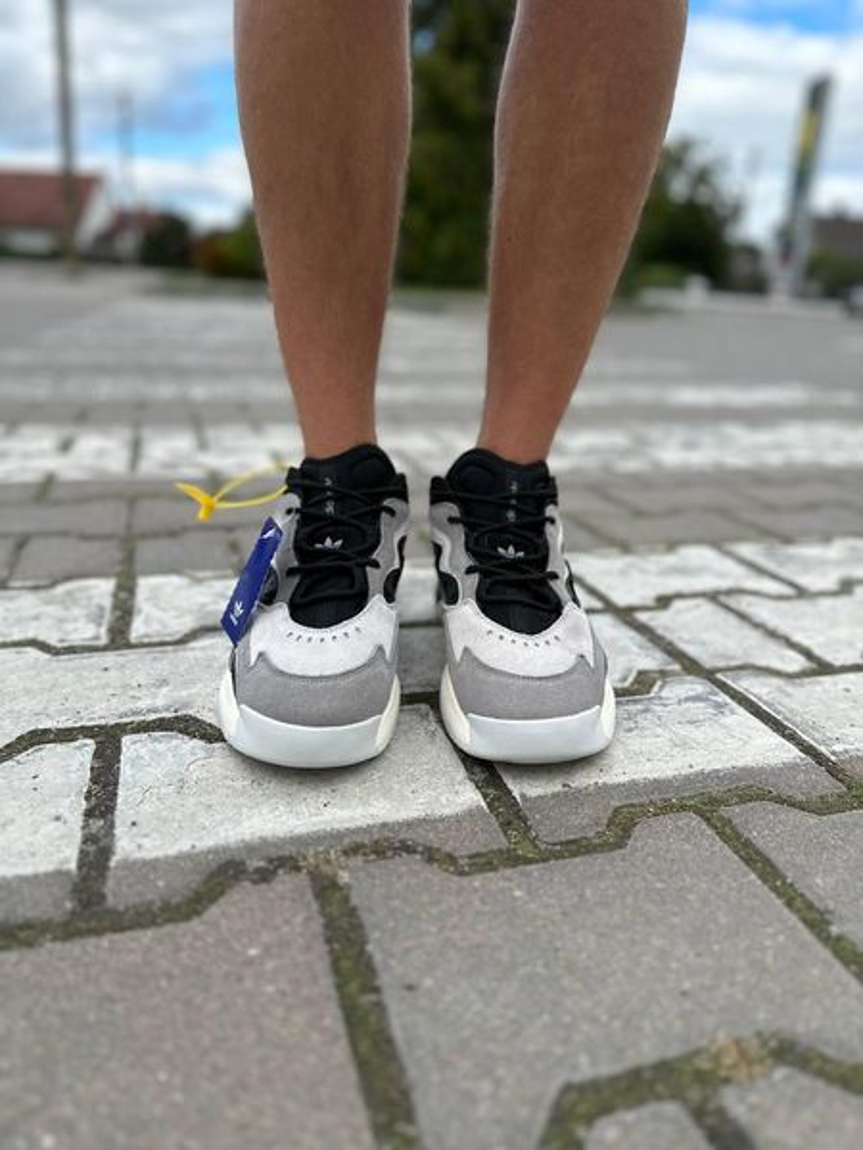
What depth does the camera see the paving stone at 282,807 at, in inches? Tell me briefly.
32 inches or so.
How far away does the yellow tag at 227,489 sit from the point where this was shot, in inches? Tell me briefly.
About 40 inches from the camera.
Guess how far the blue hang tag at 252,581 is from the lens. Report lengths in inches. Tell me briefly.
Roughly 36 inches.
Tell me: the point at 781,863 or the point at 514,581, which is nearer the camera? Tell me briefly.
The point at 781,863 is the nearer one.
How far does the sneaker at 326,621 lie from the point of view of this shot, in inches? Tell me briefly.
It's about 35 inches away.
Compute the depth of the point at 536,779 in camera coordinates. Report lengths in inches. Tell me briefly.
The point at 536,779 sits about 34 inches away.
